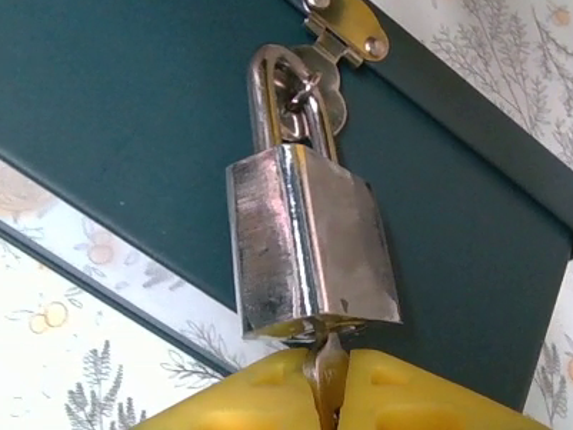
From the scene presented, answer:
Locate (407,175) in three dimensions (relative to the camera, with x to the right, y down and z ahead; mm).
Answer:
(27, -9, 122)

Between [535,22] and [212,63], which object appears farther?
[535,22]

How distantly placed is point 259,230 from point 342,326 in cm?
2.0

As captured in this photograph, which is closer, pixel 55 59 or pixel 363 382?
pixel 363 382

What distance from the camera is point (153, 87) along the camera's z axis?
4.16 inches

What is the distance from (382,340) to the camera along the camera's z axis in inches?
4.28

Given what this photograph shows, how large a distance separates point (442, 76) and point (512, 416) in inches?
3.38

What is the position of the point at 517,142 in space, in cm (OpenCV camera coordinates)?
(5.8, -1.8, 13.5)

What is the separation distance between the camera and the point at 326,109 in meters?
0.113

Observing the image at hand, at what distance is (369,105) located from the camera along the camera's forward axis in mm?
121

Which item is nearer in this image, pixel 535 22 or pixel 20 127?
pixel 20 127

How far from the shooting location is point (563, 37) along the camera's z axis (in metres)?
0.340

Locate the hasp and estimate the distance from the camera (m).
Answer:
(343, 25), 0.118 m

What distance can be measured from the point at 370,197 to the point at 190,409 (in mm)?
47

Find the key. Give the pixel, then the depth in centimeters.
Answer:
[326, 357], 8.6 centimeters

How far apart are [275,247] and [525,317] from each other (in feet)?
0.244

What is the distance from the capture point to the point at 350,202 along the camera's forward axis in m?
0.093

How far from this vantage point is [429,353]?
114 mm

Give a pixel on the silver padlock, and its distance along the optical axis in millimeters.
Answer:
[309, 239], 81 millimeters

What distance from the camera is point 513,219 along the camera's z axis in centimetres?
13.1

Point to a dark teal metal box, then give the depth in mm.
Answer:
(75,39), 103 mm
